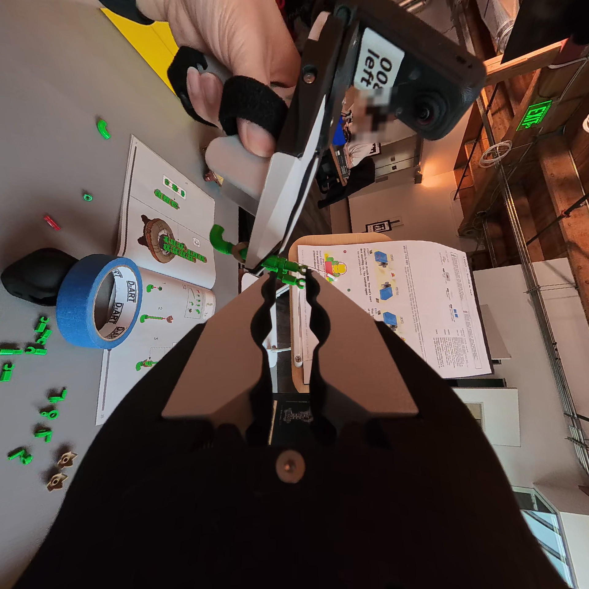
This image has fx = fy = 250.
1. I'd like the distance from the camera to the surface at (546, 168). (in cm) Reply in plain English.
The surface at (546, 168) appears at a camera distance of 338.5 cm.
2. The surface at (30, 471) is how far from the camera, in cm? Reply in plain English.
The image puts the surface at (30, 471) at a depth of 22.1 cm.
3. Say how far the surface at (30, 471) is from the surface at (241, 397). (in cm) Reply in plain English.
The direct distance between the surface at (30, 471) and the surface at (241, 397) works out to 29.8 cm.
4. Give me the depth of the surface at (247, 236). (in cm) Reply in plain English.
The z-distance from the camera to the surface at (247, 236) is 61.8 cm.
5. Need to know how much deeper the surface at (532, 136) is than the surface at (45, 90). (in cm) Reply in plain English.
In this image, the surface at (532, 136) is behind the surface at (45, 90) by roughly 319.9 cm.
